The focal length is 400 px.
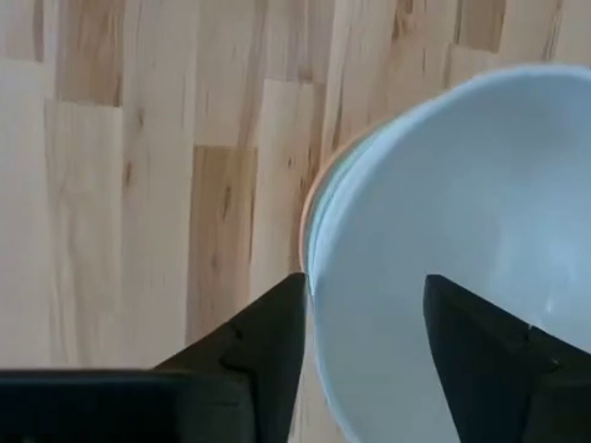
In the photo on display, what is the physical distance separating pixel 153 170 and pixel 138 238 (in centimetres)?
4.8

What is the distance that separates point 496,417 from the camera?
0.218 ft

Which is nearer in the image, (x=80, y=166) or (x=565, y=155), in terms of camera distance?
(x=565, y=155)

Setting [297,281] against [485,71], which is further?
[485,71]

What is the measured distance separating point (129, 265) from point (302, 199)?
12.9 centimetres

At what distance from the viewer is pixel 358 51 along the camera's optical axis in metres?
0.286

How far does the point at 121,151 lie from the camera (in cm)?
27.6

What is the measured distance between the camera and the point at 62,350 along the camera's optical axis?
11.50 inches

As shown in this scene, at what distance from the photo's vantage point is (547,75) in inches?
4.91

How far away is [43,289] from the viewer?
284 millimetres

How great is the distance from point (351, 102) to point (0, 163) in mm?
232

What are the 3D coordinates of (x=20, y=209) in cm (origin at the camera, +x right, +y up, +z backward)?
(-17.5, 0.7, -27.3)

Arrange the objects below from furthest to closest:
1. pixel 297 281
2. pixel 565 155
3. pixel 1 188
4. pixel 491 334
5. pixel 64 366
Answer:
pixel 64 366, pixel 1 188, pixel 565 155, pixel 297 281, pixel 491 334

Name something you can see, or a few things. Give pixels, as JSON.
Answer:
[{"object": "top white bowl", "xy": [531, 209]}]

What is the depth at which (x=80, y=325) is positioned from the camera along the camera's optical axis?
0.955 ft

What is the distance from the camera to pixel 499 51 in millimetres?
300

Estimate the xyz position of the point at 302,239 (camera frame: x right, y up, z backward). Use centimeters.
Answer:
(0.6, -1.3, -29.9)

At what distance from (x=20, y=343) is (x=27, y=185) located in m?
0.109
